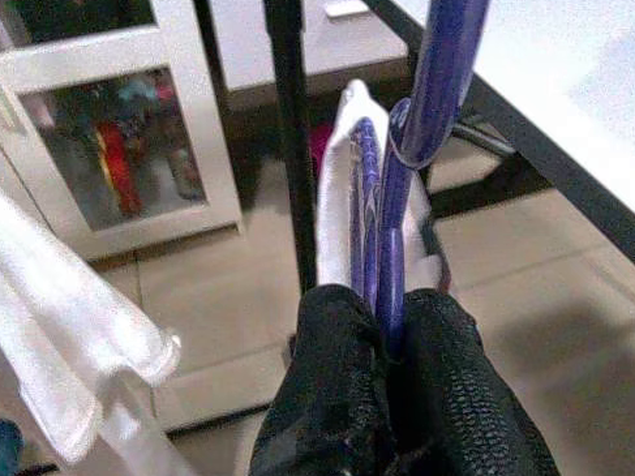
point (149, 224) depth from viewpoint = 1.10 m.
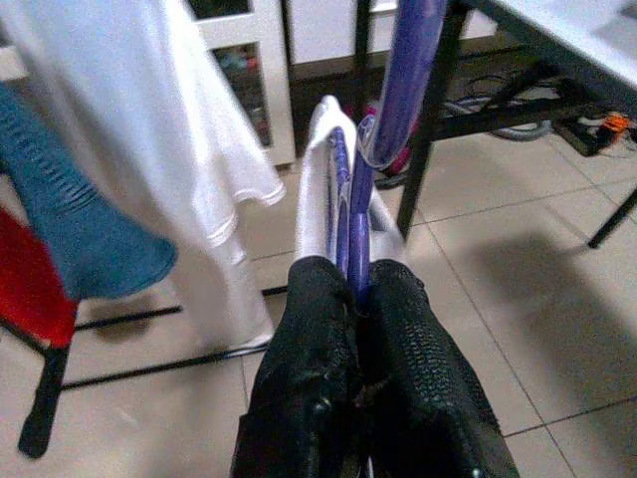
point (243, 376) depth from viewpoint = 0.82 m.
